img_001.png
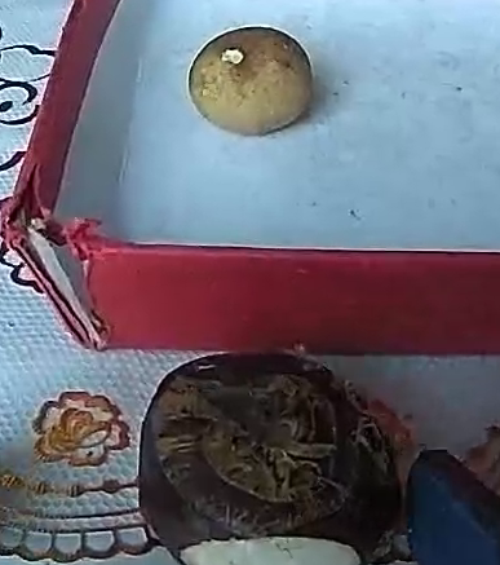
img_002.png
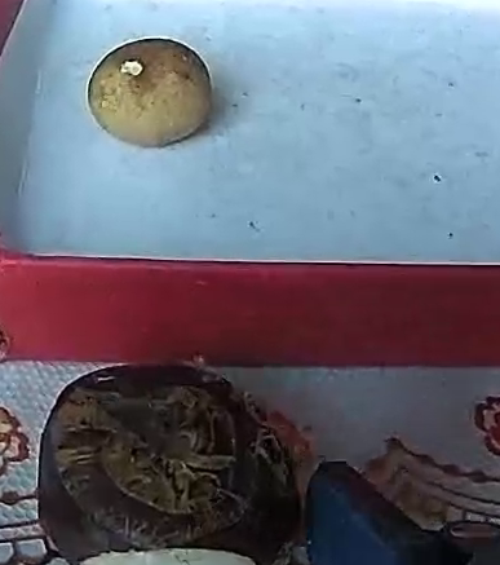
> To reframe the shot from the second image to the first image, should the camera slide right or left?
left
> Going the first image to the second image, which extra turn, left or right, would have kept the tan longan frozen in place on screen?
left
